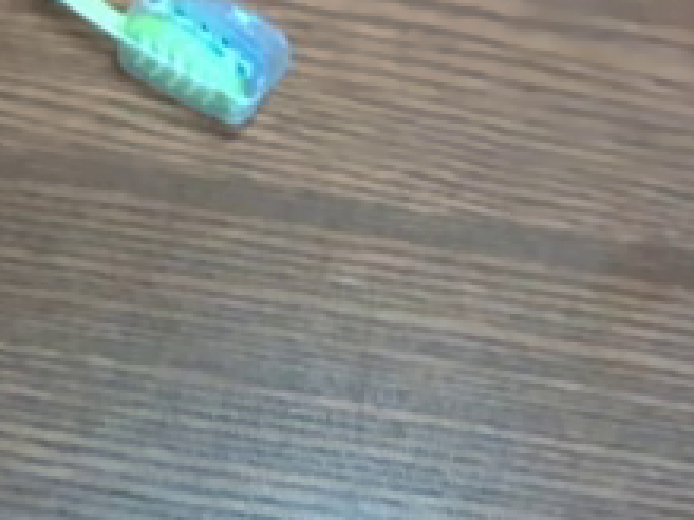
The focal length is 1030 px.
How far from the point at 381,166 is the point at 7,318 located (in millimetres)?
94

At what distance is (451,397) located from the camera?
217 mm

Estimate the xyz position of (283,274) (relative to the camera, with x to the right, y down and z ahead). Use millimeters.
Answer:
(-14, 3, 222)

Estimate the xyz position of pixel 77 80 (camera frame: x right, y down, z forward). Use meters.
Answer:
(-0.062, -0.042, 0.236)

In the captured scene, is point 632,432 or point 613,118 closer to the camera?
point 632,432

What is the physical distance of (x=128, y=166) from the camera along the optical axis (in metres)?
0.226

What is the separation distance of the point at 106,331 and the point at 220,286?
0.088 feet

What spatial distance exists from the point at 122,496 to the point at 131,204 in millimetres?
67

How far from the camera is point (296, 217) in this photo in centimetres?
23.1

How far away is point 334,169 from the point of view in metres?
0.242

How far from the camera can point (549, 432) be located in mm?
219

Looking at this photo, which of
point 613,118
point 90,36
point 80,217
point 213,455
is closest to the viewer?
point 213,455

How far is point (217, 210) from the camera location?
0.743 feet

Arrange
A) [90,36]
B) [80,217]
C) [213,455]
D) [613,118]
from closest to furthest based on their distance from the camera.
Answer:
[213,455]
[80,217]
[90,36]
[613,118]

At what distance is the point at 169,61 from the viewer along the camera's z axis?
0.756ft

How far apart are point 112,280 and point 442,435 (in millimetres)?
73

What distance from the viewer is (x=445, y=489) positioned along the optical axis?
20.5 cm

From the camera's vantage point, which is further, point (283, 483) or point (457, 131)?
point (457, 131)

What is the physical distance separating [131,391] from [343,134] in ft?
0.278

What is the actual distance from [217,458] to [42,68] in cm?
10.3

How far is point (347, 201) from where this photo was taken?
0.779ft

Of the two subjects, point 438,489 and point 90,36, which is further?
point 90,36

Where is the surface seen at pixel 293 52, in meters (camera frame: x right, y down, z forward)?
(-0.014, -0.050, 0.259)
